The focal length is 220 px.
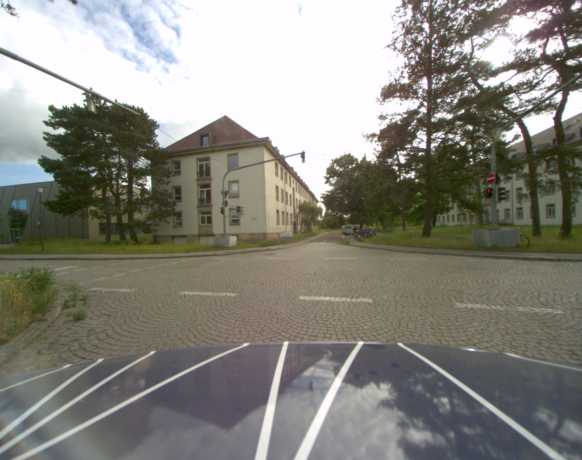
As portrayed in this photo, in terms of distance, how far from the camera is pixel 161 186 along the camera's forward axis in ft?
99.0

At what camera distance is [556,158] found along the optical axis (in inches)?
504

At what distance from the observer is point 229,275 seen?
8031 mm

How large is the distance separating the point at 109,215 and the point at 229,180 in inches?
506

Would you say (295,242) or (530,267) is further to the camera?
(295,242)

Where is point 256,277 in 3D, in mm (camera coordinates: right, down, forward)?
(-1201, 1598, 7508)

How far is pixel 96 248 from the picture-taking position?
2048cm

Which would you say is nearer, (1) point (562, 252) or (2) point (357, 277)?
(2) point (357, 277)

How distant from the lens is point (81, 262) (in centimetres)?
1398

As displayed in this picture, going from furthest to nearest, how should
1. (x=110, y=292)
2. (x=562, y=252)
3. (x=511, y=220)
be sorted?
(x=511, y=220) > (x=562, y=252) > (x=110, y=292)

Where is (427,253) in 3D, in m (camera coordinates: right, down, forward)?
(8.06, 1.36, 13.28)

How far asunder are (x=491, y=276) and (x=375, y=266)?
11.6 ft

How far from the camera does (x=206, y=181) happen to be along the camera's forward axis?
28529mm

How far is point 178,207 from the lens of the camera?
97.2ft

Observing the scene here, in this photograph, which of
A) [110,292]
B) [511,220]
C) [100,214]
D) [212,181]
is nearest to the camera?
[110,292]

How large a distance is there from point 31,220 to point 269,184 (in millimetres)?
41267

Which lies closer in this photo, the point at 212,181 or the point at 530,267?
the point at 530,267

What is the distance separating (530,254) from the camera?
11.0 metres

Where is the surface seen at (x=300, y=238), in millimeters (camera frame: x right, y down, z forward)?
(1182, 1125, 29821)

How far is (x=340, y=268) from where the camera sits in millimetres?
8934

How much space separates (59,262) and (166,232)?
15999mm

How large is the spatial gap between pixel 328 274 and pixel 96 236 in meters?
41.3

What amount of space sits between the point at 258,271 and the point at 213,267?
2.48 meters
